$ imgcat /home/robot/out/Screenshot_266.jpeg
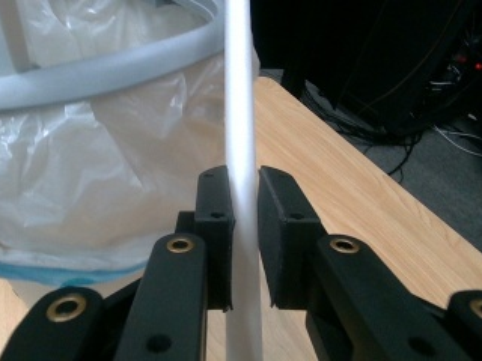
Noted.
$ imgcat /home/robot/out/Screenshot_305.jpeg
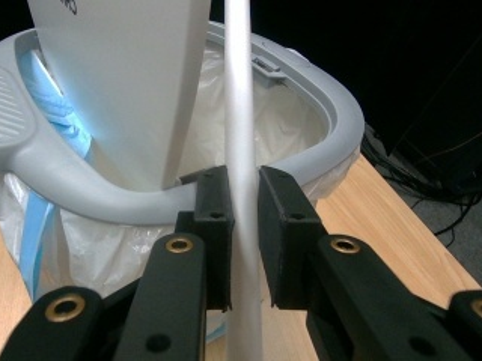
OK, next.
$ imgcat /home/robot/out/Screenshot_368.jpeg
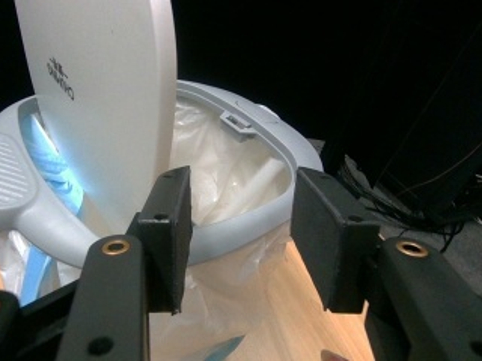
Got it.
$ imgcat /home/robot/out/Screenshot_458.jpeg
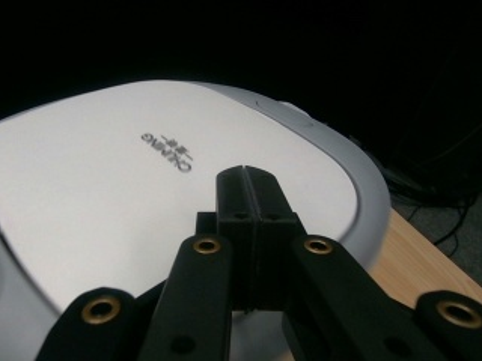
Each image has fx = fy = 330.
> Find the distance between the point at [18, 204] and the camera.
4.9 in
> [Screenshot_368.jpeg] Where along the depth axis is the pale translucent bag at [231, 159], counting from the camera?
12.1 in
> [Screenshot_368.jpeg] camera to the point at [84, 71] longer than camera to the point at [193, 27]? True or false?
False
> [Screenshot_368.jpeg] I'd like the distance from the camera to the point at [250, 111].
10.6 in
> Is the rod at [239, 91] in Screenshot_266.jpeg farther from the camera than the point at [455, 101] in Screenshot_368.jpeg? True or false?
False
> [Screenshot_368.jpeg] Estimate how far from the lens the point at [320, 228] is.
3.4 in
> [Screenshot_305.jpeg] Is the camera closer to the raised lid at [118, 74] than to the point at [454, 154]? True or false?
True
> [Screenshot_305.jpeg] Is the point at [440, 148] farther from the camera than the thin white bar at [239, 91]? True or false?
True
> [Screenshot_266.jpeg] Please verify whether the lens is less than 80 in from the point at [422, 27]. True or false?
True
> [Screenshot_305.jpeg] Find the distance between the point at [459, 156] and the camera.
55.1 in
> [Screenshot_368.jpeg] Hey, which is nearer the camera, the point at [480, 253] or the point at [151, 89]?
The point at [151, 89]
